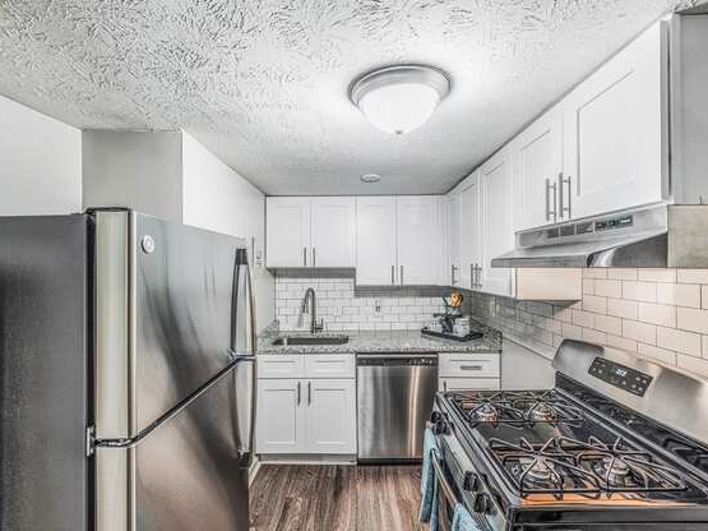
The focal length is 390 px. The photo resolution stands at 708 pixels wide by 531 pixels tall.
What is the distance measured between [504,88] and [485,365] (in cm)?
213

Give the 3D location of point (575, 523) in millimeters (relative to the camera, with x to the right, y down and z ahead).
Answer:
(550, 641, 982)

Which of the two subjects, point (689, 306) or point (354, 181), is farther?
point (354, 181)

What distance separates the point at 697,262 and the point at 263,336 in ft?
9.61

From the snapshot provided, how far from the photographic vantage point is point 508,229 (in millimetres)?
2119

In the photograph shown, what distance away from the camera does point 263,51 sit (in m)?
1.17

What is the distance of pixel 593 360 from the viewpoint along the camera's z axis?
65.9 inches

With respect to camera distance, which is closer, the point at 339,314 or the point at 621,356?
the point at 621,356

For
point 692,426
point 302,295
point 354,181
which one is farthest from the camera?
point 302,295

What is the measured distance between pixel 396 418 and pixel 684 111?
102 inches

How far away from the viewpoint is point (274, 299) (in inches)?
148

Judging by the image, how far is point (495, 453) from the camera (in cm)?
128

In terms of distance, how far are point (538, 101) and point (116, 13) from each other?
57.8 inches

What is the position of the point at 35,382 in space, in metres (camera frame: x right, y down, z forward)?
(-0.71, 0.26, 0.86)

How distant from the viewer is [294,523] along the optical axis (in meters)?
2.37

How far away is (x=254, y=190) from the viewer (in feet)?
10.4

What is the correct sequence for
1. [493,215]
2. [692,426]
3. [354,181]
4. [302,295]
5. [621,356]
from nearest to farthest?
[692,426]
[621,356]
[493,215]
[354,181]
[302,295]

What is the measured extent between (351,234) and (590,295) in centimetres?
211

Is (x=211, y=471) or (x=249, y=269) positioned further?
(x=249, y=269)

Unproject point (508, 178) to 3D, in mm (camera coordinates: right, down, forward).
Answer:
(825, -469, 2113)

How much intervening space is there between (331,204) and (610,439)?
2724 mm

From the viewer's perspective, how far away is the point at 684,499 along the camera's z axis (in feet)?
3.32

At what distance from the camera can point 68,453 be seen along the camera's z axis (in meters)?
0.85
